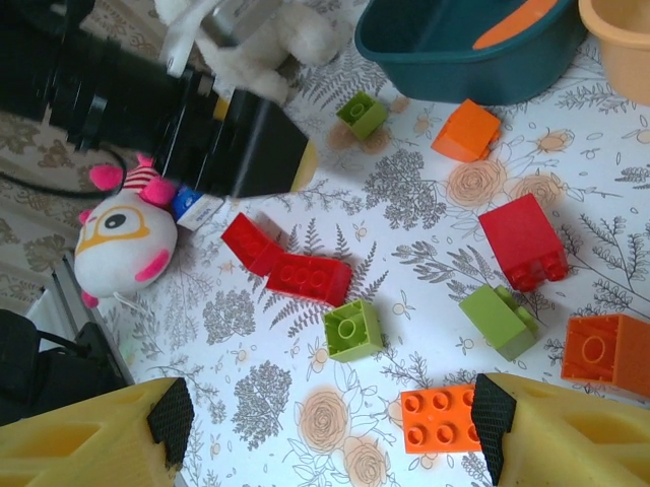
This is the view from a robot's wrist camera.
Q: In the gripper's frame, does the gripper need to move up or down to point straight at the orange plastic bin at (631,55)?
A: up
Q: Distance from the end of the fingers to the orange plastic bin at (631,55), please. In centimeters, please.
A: 22.6cm
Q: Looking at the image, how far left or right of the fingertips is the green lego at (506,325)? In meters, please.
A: 0.089m right
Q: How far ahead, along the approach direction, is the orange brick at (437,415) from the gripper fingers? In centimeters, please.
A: 8.1cm
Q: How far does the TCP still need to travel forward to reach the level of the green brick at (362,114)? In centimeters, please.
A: 29.0cm
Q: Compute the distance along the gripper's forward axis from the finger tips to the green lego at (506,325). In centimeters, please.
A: 9.1cm
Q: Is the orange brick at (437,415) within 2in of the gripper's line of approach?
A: no
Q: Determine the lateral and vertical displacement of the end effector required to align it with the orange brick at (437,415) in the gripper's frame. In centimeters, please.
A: 5.7cm right / 9.9cm down
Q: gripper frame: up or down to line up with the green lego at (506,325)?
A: down
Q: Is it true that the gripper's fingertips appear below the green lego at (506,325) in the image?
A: yes
